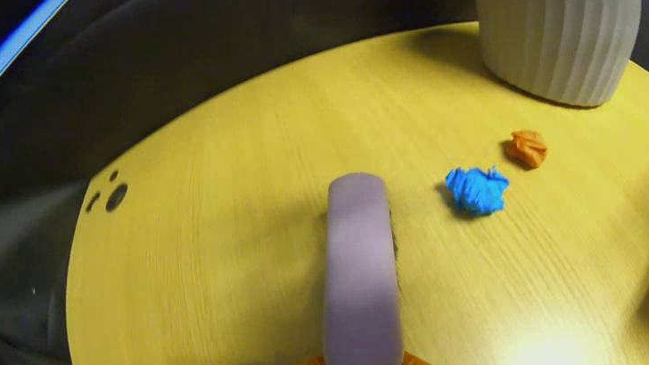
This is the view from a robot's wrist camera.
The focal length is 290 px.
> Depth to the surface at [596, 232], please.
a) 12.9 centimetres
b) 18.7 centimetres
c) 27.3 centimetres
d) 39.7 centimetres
a)
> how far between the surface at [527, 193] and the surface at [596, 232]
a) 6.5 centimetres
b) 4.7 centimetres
a)
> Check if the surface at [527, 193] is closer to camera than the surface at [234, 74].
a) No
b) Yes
b)
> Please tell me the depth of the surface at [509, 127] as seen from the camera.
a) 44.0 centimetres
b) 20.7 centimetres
b)
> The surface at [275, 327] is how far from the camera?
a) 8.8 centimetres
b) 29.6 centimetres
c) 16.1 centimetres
c)
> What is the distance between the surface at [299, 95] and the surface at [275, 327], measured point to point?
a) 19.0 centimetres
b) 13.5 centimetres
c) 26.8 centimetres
c)
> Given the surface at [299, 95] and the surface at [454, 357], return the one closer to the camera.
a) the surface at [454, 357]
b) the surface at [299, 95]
a)
